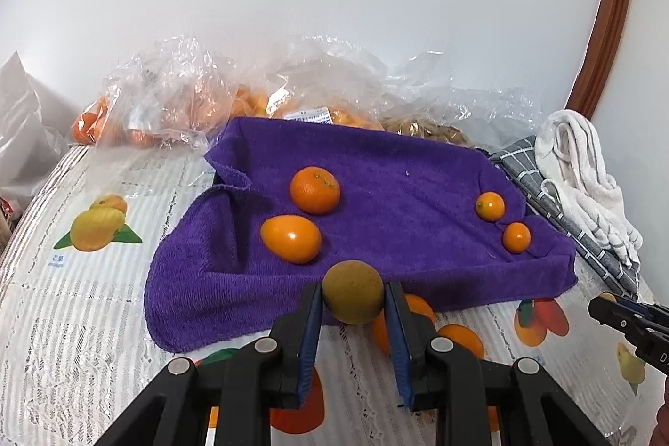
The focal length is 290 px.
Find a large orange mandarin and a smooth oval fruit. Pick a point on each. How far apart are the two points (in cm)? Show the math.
Large orange mandarin: at (313, 188), depth ~ 22.3 cm
Smooth oval fruit: at (292, 237), depth ~ 18.2 cm
Gap across the image ~ 3.6 cm
Depth gap = 22.3 - 18.2 = 4.1 cm
Distance = sqrt(gap across the image**2 + depth gap**2) = sqrt(3.6**2 + 4.1**2) = 5.5 cm
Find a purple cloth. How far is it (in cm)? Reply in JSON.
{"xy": [405, 215], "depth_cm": 27.0}
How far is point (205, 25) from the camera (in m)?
0.300
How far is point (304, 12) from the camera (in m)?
0.330
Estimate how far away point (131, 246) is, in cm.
16.8
